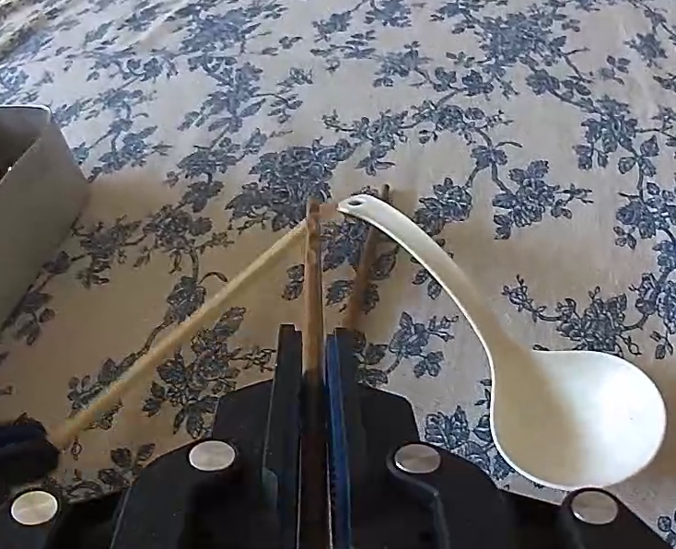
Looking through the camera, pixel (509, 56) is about 33.3 cm away.
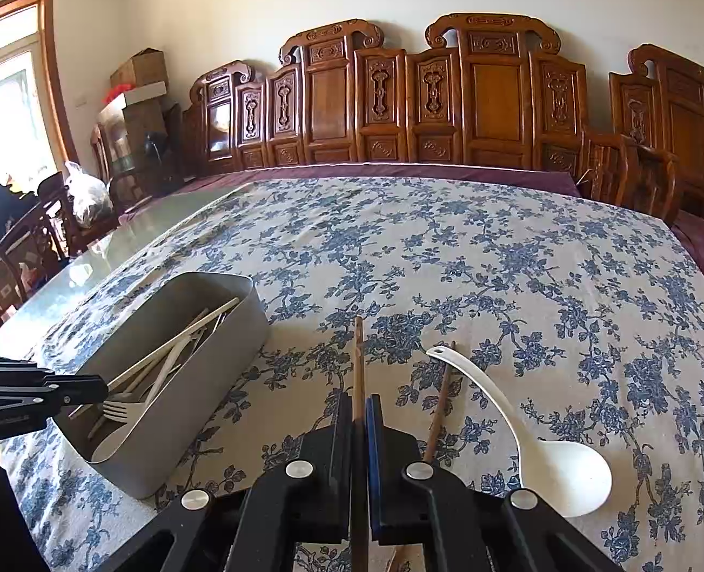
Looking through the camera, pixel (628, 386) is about 18.9 cm away.
